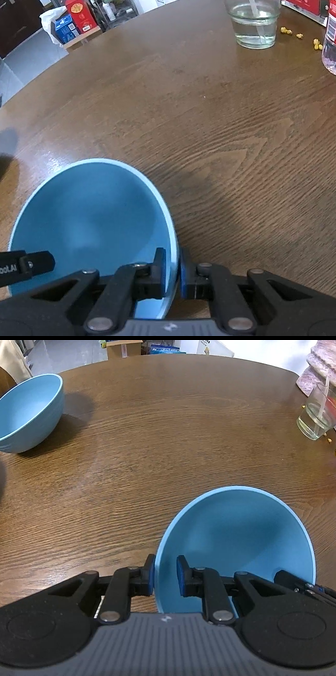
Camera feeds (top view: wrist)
Depth reading at the spot at pixel [31, 30]? In m, please. Answer in JSON.
Answer: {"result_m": 3.27}
What's the camera's distance to the straw near [253, 11]? In m, please. Answer in JSON.
Answer: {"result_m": 0.25}
the spot at pixel [6, 71] further from lens than the spot at pixel [231, 194]
Answer in JSON.
Answer: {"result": true}
What's the range from the camera to the spot at pixel [293, 304]? In m, please. Answer in JSON.
Answer: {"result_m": 0.05}
Quick one: depth of the spot at pixel [94, 24]? In m, please. Answer in JSON.
Answer: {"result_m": 1.44}
